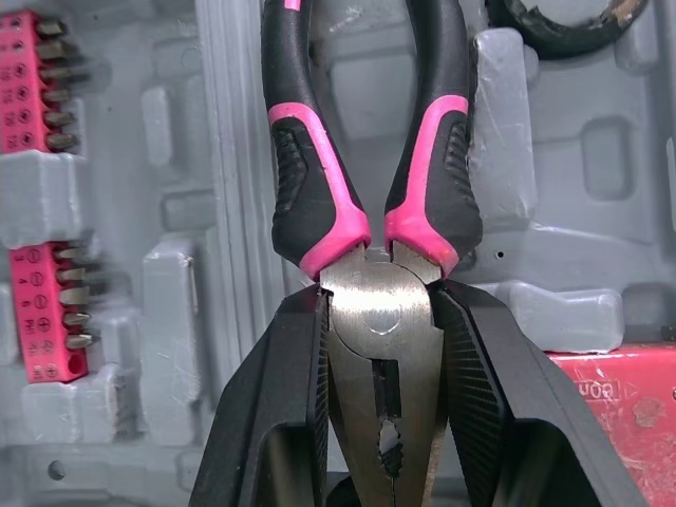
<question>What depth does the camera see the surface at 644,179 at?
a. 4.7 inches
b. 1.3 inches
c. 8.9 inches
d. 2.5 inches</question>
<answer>a</answer>
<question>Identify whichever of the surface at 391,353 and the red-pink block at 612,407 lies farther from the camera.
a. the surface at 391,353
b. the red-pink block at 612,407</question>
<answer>b</answer>
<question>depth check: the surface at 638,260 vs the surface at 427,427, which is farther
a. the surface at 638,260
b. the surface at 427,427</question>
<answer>a</answer>
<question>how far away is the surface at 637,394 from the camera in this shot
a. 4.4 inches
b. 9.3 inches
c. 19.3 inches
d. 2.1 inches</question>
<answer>a</answer>
